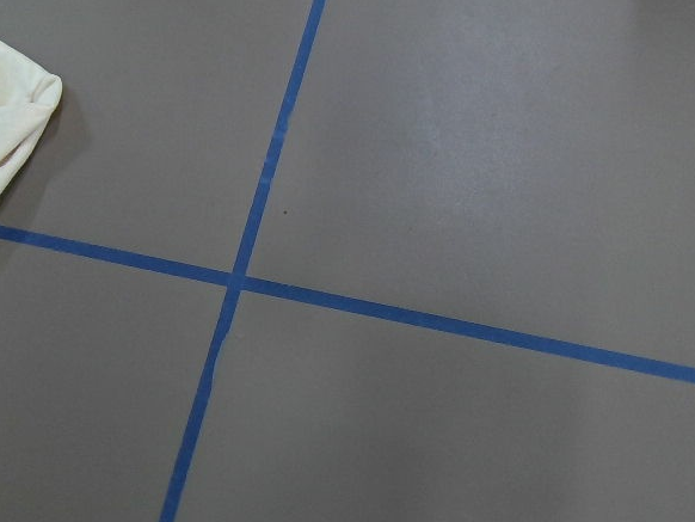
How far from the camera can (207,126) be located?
0.426m

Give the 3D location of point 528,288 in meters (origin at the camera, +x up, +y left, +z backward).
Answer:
(-0.019, -0.125, -0.378)

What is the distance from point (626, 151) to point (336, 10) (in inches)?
9.89

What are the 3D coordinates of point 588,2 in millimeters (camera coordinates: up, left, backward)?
(207, -193, -438)

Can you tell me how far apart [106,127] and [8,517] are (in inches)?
11.00

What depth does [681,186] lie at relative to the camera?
0.392 metres

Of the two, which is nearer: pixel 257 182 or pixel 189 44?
pixel 257 182

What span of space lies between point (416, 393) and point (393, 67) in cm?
24.8

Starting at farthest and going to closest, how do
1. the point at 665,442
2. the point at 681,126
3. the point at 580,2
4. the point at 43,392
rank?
1. the point at 580,2
2. the point at 681,126
3. the point at 43,392
4. the point at 665,442

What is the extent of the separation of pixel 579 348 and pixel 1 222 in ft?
1.385

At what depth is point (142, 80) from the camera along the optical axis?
0.440 m

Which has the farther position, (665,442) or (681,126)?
(681,126)

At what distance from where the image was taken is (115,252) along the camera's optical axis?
40.2cm

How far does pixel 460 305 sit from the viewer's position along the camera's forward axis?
377 mm

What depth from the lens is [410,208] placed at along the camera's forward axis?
1.308 ft

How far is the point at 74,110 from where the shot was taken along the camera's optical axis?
0.436 metres

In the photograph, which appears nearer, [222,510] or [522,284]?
[222,510]

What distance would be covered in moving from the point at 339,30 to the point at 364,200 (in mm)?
147

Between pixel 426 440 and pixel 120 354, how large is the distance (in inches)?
8.45

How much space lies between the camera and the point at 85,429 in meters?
0.369

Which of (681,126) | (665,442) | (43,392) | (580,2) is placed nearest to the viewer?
(665,442)

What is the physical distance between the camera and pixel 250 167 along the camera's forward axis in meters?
0.414

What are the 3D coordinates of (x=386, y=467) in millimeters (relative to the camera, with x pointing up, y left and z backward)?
(-132, -25, -352)
